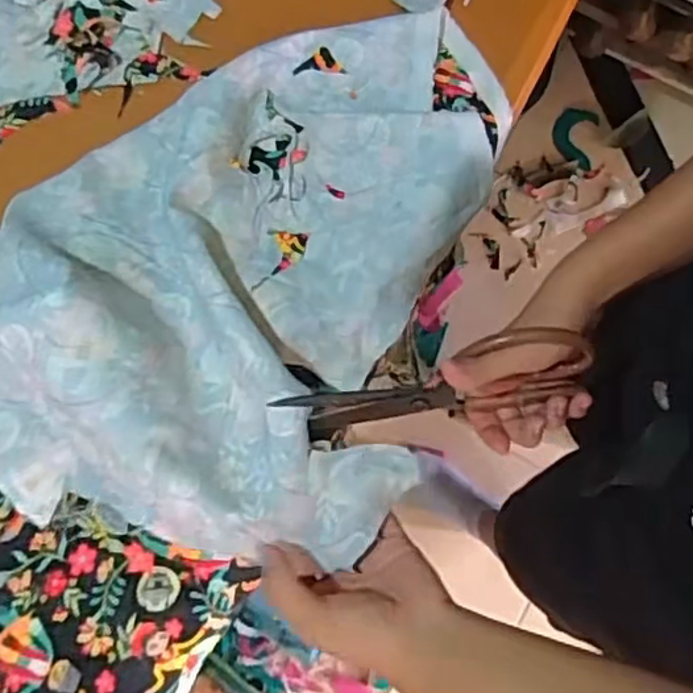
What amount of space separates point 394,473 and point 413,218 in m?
0.179

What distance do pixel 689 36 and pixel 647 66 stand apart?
24.9cm

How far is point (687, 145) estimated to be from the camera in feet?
4.265

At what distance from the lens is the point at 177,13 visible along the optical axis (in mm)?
629

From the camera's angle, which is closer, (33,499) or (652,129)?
(33,499)

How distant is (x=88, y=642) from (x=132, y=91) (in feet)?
1.328

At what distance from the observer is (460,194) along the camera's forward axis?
57.7cm

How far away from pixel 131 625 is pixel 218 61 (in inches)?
16.84

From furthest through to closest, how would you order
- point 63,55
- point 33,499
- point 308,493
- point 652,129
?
point 652,129 > point 63,55 > point 33,499 > point 308,493

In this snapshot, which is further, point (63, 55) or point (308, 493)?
point (63, 55)

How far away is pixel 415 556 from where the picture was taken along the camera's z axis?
0.495m

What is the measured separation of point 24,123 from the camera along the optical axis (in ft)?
2.098

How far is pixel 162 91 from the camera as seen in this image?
24.74 inches

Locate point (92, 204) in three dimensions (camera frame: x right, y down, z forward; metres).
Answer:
(-0.187, -0.113, 0.579)

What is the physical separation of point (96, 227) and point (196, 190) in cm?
7.6

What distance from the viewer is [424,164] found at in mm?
565

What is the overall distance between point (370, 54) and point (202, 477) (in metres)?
0.347

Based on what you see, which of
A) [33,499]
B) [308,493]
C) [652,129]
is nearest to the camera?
[308,493]

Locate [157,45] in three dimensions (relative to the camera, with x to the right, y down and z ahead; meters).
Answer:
(-0.162, -0.262, 0.626)

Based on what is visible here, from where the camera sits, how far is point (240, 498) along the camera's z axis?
0.490m

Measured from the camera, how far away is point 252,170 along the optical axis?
0.602 m

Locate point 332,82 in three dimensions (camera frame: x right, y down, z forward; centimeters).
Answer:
(-1.2, -22.5, 60.4)
